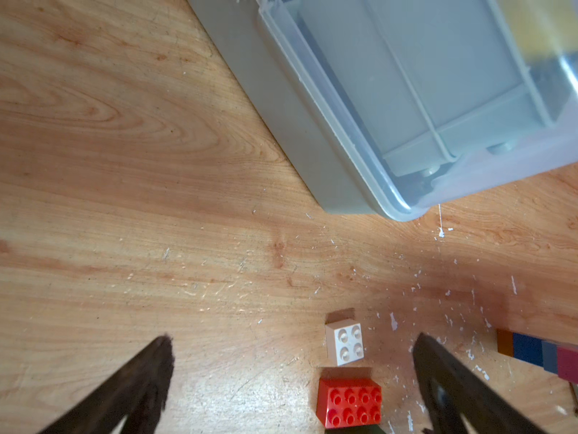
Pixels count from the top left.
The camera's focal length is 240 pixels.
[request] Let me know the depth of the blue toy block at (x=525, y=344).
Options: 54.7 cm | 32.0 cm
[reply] 32.0 cm
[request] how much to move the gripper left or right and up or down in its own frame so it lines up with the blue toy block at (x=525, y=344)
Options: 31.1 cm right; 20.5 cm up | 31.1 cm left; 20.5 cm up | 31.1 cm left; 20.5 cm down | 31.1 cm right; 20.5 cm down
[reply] 31.1 cm right; 20.5 cm down
